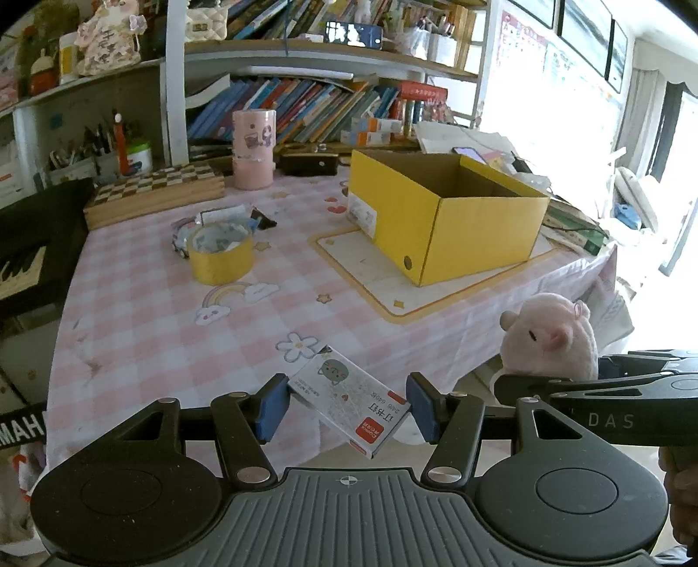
Question: Determine whether the small white cardboard staple box at (x=349, y=403) is located at a distance greater than 0.083 m from the camera.
a) No
b) Yes
Answer: b) Yes

Question: Of the spot at (x=278, y=411) and the yellow tape roll at (x=220, y=257), which sits deeper in the scene?
a) the yellow tape roll at (x=220, y=257)
b) the spot at (x=278, y=411)
Answer: a) the yellow tape roll at (x=220, y=257)

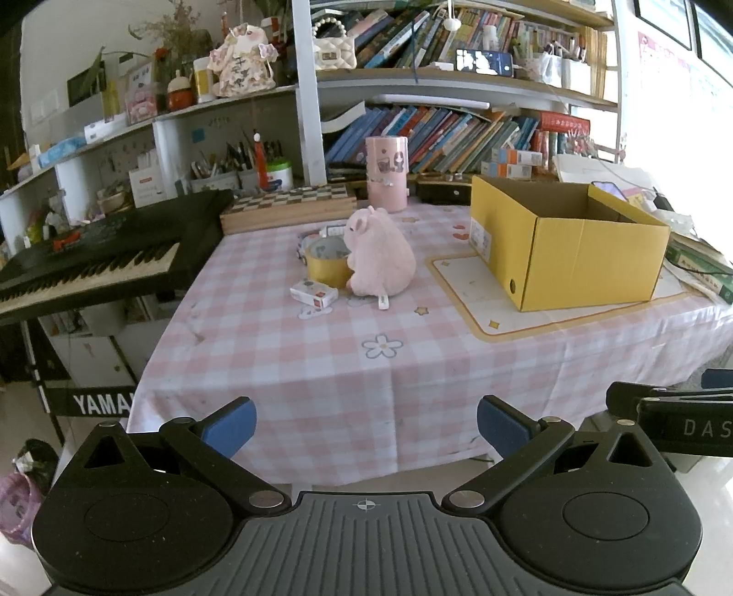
Question: Determine whether the small white box at (x=314, y=294) is located at a distance greater than 0.2 m from the camera.
a) No
b) Yes
Answer: b) Yes

Question: Of the spot at (x=129, y=223) and the yellow tape roll at (x=327, y=267), which sits deeper in the scene?
a) the yellow tape roll at (x=327, y=267)
b) the spot at (x=129, y=223)
Answer: b) the spot at (x=129, y=223)

